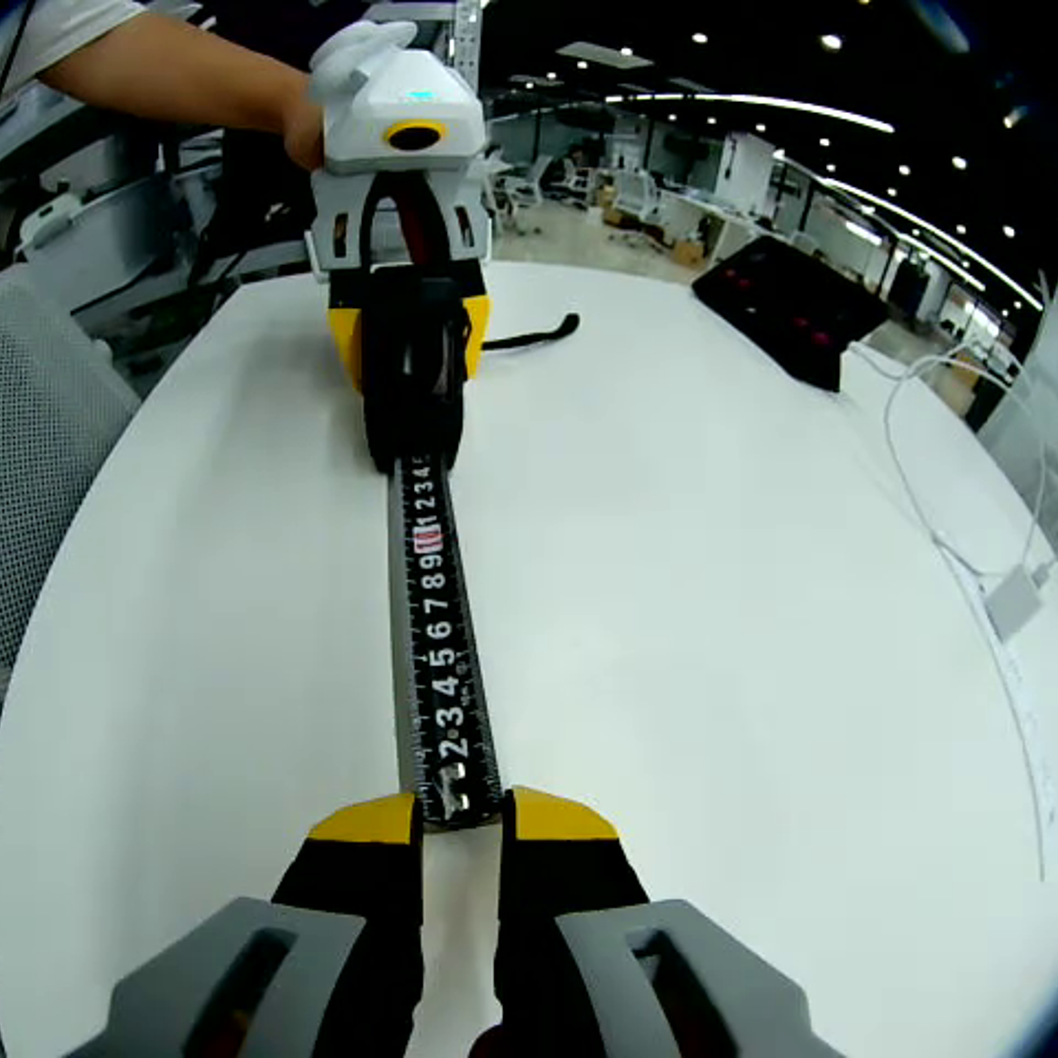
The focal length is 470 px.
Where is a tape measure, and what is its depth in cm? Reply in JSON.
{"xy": [437, 651], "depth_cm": 14.5}
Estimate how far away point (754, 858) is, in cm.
11.3
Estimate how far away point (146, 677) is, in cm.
14.4
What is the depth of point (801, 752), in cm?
13.6
